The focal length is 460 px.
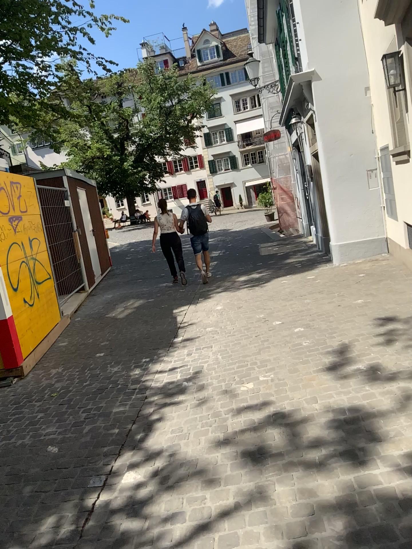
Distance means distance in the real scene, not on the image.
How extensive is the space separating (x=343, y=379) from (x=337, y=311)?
1.58m

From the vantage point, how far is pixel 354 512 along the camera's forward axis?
1900 millimetres

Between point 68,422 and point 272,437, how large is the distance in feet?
5.35

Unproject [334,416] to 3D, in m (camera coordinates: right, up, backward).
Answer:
(0.75, -0.83, -2.67)

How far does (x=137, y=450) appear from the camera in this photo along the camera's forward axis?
286 centimetres

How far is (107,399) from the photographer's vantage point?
3.75 meters

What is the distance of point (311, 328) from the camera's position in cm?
431

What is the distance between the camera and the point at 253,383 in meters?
3.43

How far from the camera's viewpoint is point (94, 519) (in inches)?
90.1

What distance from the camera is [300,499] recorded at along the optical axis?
81.1 inches

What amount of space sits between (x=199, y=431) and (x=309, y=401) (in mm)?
724

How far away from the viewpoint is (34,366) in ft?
15.9

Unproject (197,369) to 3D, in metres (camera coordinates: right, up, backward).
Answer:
(-0.08, -0.85, -4.05)

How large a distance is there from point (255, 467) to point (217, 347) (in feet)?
7.05

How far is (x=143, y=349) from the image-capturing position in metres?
4.91

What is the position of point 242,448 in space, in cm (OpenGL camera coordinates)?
(20, -99, -259)

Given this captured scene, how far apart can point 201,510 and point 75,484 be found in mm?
869
